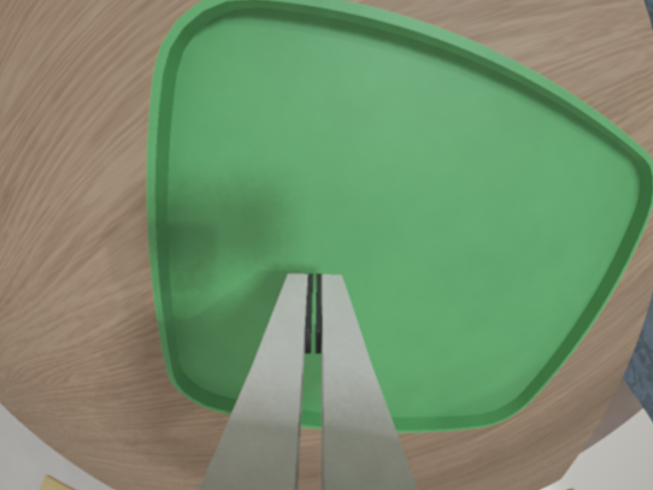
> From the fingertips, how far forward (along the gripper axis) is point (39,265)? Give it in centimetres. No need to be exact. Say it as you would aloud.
Three centimetres
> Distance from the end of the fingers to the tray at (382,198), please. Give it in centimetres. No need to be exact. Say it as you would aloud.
Four centimetres
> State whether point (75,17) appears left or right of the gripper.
Left
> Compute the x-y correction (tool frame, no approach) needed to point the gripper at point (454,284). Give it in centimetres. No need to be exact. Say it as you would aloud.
Six centimetres right, two centimetres down
